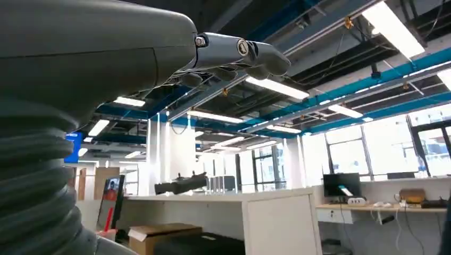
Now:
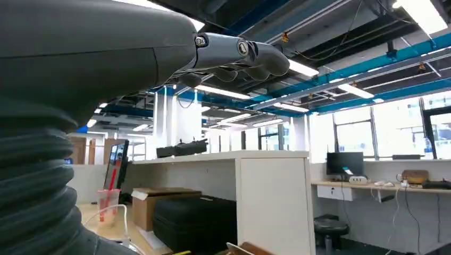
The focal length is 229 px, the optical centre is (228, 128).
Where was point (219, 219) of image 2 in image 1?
out of view
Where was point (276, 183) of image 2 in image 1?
[284, 224]
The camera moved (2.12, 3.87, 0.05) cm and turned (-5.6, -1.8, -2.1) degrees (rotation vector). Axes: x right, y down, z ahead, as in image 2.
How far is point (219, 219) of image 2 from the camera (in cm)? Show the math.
In image 1: out of view, so can't triangulate
Depth ~ 58.4 cm
